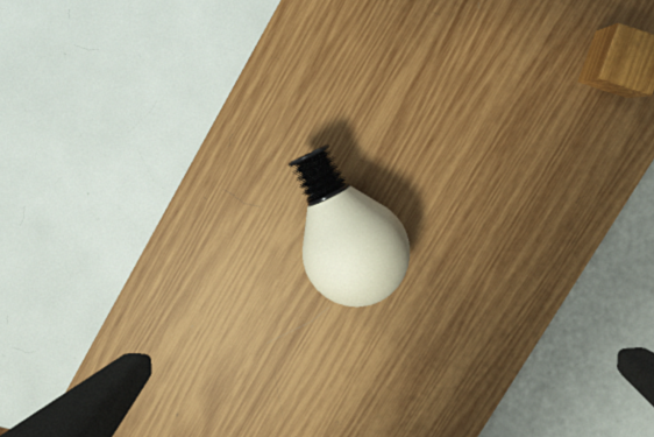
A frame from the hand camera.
What is the cube's position relative to the fingertips, in the tool frame? Use a full sentence.
To bring the fingertips to the cube, the gripper must move 14.3 cm right, 7.6 cm up and 19.1 cm forward.
if the hand moves 9 cm straight ahead, does it still fall short of the bulb
yes
Pixel (278, 396), left of the hand or right of it? Use a full sentence.
Horizontally, pixel (278, 396) is offset from the gripper to the left.
